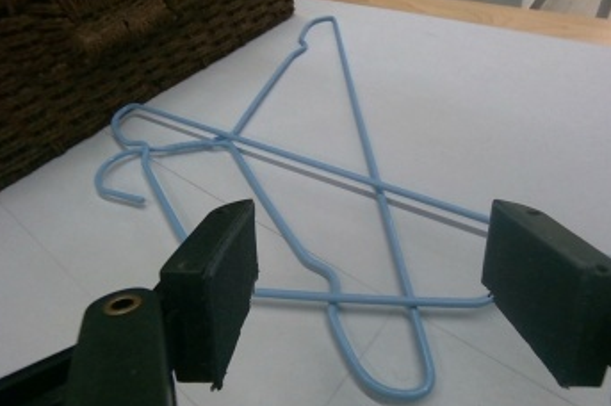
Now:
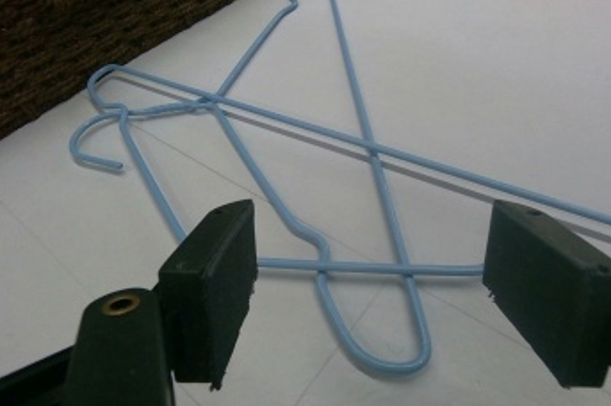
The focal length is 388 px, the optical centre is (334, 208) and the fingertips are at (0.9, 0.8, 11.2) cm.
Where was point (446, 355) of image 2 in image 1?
[449, 382]
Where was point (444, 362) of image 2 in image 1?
[448, 389]
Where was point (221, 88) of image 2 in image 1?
[236, 127]
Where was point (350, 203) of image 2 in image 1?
[357, 238]
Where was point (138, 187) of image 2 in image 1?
[159, 221]
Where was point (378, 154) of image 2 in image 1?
[383, 191]
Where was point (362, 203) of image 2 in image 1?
[369, 238]
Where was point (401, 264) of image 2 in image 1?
[406, 296]
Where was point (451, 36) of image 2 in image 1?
[450, 80]
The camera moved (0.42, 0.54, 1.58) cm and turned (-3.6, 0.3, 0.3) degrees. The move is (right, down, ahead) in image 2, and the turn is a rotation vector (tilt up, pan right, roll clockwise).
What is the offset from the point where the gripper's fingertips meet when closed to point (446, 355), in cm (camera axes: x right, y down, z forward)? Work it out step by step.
Match in image 1: (449, 382)
Lens distortion: small
With the camera's turn undone = (449, 382) rotated by (3.6, -0.3, -0.3) degrees = (445, 353)
Parallax in y = 353 - 355 = -2 px, too small to triangulate
Depth by eye ~ 15.2 cm
Right of the camera = (x - centre x) * depth / focal length = (446 - 334) * 15.2 / 388 = 4.4 cm
Down from the camera = (y - centre y) * depth / focal length = (355 - 208) * 15.2 / 388 = 5.8 cm
Offset = (right, down, depth) - fingertips = (4.4, 5.8, 15.2) - (0.9, 0.8, 11.2) = (3.5, 5.0, 4.0) cm
Between the fingers? no
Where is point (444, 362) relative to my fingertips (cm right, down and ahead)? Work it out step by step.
Match in image 1: (448, 389)
Lens distortion: small
With the camera's turn undone = (448, 389) rotated by (3.6, -0.3, -0.3) degrees = (444, 359)
Parallax in y = 359 - 362 = -3 px, too small to triangulate
Depth by eye ~ 15.0 cm
Right of the camera = (x - centre x) * depth / focal length = (444 - 334) * 15.0 / 388 = 4.3 cm
Down from the camera = (y - centre y) * depth / focal length = (362 - 208) * 15.0 / 388 = 6.0 cm
Offset = (right, down, depth) - fingertips = (4.3, 6.0, 15.0) - (0.9, 0.8, 11.2) = (3.4, 5.2, 3.8) cm
Between the fingers? no
